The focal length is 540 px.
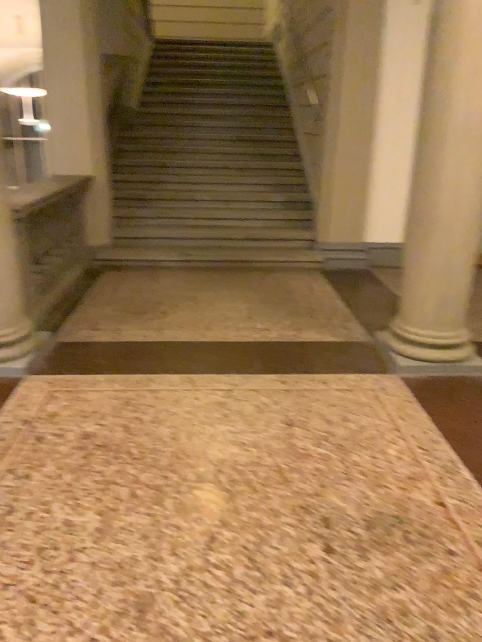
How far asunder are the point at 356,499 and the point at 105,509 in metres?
0.97

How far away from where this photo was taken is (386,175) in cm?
314

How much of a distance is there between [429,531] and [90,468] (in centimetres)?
135

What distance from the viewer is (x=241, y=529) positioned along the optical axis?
1934mm

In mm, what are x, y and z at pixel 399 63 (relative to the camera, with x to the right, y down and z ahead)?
(865, -1366, 2914)

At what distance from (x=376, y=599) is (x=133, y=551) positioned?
2.64 ft

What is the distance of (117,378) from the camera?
302cm

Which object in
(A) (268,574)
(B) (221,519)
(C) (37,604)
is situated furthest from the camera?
(B) (221,519)

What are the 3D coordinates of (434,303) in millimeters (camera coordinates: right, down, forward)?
(1159, -63, 3199)

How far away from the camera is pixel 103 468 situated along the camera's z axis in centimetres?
224

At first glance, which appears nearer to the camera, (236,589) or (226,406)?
(236,589)

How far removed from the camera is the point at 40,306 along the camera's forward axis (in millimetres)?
3756

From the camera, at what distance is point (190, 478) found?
2.19 meters

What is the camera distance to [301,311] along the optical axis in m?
4.14

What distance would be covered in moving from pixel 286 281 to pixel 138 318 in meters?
1.55

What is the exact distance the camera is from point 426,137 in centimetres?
298

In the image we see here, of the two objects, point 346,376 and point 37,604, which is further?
point 346,376

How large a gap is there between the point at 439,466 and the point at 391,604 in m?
0.81

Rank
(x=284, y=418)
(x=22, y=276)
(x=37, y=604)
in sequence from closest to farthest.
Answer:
(x=37, y=604)
(x=284, y=418)
(x=22, y=276)

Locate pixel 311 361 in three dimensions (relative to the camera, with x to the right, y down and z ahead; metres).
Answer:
(0.44, 0.29, 3.30)

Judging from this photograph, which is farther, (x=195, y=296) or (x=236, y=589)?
(x=195, y=296)

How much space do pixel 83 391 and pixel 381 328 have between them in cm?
204

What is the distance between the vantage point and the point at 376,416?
2709 millimetres
